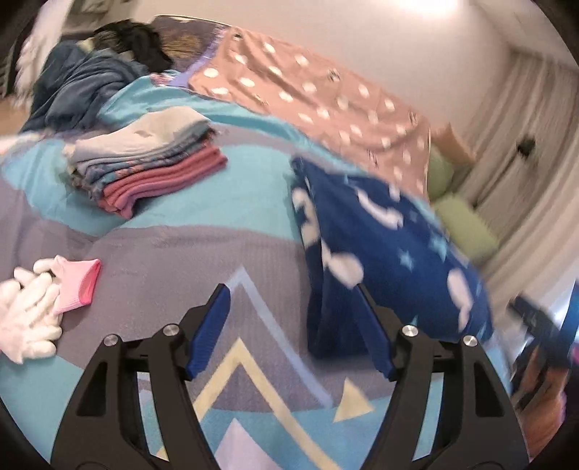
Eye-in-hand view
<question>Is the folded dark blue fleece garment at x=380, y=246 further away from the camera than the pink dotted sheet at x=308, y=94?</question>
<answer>no</answer>
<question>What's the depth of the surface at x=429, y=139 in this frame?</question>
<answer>123.8 centimetres</answer>
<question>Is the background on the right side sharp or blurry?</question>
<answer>The background on the right looks blurry.</answer>
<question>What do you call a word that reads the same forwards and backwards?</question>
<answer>A palindrome</answer>
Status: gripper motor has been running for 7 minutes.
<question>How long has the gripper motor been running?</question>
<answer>The gripper motor has been running for 7 minutes.</answer>
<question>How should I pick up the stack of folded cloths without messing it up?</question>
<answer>Support it from underneath</answer>
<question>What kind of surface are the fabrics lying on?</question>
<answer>A bed with a patterned sheet</answer>
